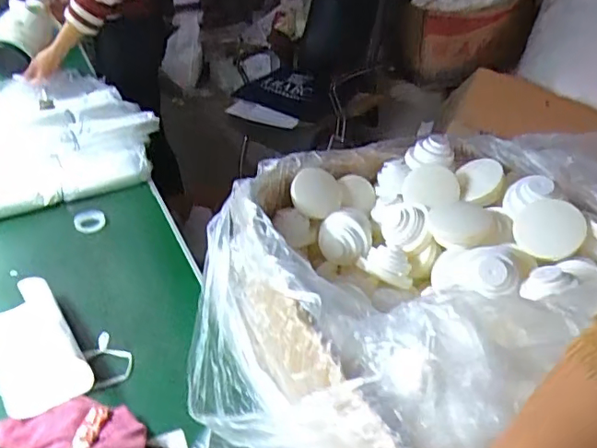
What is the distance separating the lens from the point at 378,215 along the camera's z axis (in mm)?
951

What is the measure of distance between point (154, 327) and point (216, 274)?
131mm

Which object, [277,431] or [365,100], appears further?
[365,100]

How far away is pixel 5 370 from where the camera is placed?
27.66 inches

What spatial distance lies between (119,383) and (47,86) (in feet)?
4.040

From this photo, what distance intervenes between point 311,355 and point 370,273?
0.276 meters

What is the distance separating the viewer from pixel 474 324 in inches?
19.43

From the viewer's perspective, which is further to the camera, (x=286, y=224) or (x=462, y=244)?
(x=286, y=224)

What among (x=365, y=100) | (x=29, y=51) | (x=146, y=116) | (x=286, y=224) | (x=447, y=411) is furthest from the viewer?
(x=365, y=100)

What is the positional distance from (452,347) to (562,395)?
0.155 m

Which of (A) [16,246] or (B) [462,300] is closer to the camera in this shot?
(B) [462,300]

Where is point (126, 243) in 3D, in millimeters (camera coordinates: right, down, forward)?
(-330, 38, 1015)

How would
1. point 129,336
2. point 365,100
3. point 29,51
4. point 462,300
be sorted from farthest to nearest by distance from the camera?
point 365,100 → point 29,51 → point 129,336 → point 462,300

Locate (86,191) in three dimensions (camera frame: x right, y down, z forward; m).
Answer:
(-0.452, -0.070, 1.123)

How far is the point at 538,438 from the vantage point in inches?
12.33

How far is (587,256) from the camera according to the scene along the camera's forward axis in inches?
29.59

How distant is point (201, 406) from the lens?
2.110 feet

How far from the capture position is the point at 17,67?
1626 mm

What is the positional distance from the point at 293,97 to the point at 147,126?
102.9 cm

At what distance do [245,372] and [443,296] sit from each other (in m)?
0.297

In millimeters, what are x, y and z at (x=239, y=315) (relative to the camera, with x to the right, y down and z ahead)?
(-82, 129, 749)

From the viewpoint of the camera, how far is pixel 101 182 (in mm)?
1147

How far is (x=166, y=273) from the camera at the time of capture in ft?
3.040
